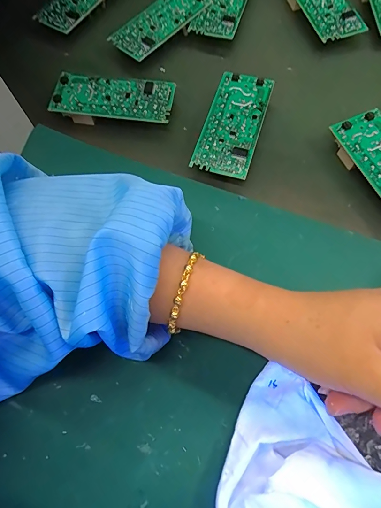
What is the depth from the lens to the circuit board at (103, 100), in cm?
30.7
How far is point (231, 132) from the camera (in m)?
0.284
